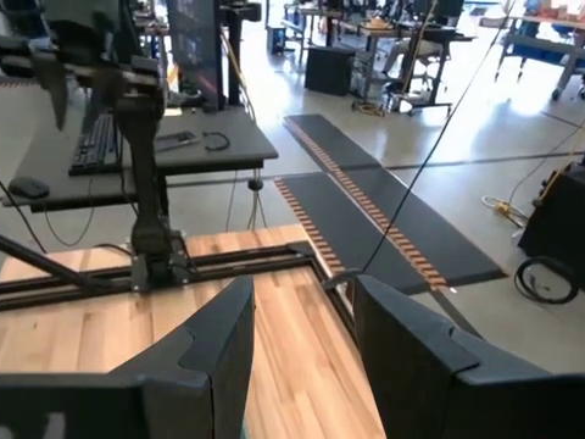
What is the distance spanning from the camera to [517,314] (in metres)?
2.15

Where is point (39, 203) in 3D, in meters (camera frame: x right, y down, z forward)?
(-0.685, -0.045, 1.033)

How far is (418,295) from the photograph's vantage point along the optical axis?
2202 mm

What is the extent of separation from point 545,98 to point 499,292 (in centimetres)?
461.3

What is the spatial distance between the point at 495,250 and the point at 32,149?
260.6cm

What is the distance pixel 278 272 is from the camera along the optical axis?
96.8cm

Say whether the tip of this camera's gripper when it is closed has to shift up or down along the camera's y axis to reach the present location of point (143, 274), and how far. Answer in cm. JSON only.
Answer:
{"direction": "down", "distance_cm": 10.4}

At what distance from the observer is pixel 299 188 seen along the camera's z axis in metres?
3.13

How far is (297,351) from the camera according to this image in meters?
0.77

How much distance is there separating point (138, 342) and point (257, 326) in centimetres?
23.8

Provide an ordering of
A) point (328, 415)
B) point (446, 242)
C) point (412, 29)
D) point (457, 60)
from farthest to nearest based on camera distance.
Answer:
point (457, 60), point (412, 29), point (446, 242), point (328, 415)

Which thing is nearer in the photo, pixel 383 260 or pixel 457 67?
pixel 383 260

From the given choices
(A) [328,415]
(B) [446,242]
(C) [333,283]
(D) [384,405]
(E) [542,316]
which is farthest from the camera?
(B) [446,242]

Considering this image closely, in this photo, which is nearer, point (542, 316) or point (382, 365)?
point (382, 365)

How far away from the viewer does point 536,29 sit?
4.90 metres

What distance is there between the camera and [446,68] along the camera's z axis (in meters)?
5.29

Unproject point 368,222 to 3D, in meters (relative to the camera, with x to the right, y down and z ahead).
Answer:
(0.524, 0.022, 2.795)

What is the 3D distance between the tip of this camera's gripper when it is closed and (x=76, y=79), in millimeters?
474

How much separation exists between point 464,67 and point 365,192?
11.160 feet

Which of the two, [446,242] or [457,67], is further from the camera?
[457,67]

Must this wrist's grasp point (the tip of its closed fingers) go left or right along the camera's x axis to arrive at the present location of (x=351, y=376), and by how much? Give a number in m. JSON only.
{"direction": "right", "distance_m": 0.104}

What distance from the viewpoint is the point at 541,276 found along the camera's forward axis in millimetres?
2418

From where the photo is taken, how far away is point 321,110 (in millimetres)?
4823

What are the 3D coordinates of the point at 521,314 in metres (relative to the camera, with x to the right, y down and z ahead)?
(1.210, 0.502, 2.157)

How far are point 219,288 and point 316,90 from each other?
506.7 centimetres

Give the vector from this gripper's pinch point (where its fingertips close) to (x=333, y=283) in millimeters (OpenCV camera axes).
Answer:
(87, 127, 804)

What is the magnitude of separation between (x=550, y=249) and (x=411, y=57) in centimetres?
324.9
